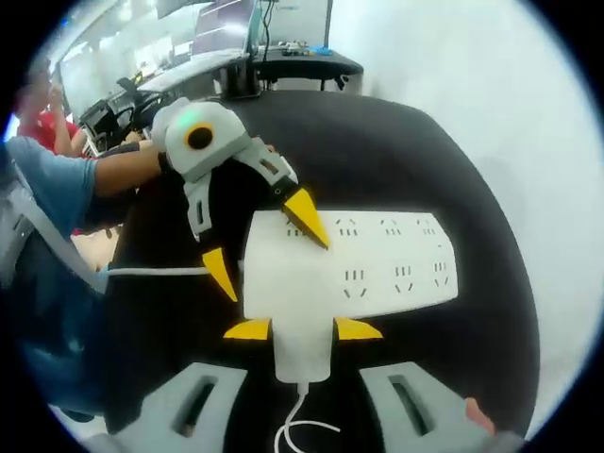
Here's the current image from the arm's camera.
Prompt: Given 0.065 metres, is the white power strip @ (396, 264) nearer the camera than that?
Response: no

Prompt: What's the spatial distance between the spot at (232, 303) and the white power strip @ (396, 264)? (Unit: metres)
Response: around 0.149 metres

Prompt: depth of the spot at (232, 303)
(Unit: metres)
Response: around 0.164 metres

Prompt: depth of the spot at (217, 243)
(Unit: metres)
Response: around 0.161 metres

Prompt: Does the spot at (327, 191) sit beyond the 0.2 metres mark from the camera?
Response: yes

